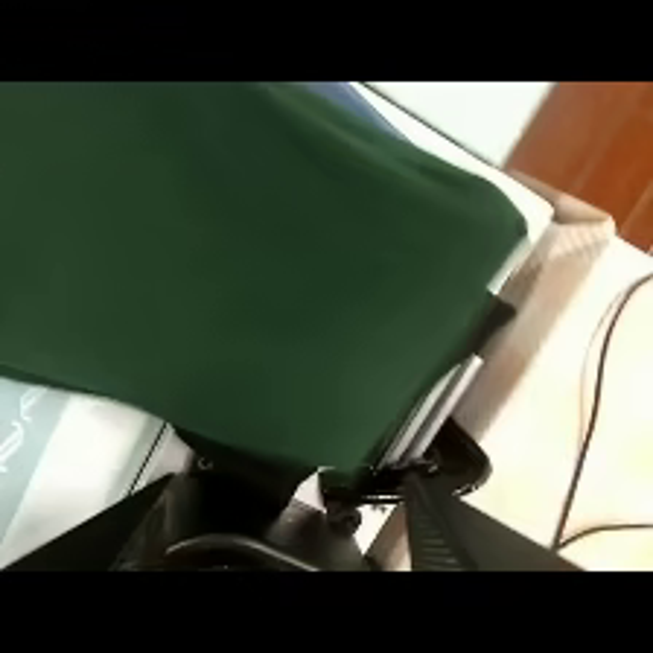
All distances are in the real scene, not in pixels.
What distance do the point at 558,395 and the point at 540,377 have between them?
0.022 metres

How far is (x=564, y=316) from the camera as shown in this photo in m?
0.477

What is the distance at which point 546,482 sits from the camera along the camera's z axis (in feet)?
1.706

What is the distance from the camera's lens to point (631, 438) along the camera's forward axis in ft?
1.714

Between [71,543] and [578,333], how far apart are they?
433 millimetres

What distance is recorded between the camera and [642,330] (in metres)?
0.494

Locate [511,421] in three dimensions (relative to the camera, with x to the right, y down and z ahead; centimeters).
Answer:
(16.9, 4.3, 49.7)

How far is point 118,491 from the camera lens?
0.451 m

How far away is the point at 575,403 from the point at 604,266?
104 mm

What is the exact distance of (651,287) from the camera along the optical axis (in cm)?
48.5

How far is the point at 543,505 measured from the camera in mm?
526

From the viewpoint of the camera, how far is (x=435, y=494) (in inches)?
6.97

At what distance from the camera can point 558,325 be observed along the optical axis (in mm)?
479

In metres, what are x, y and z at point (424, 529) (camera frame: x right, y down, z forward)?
(0.037, 0.044, 0.175)

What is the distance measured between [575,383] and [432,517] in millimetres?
376

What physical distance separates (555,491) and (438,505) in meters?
0.401

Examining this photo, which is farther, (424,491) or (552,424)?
(552,424)

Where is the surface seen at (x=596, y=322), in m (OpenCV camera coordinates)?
(0.226, -0.029, 0.484)

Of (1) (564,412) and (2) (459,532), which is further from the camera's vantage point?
(1) (564,412)

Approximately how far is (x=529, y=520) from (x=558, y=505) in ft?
0.086
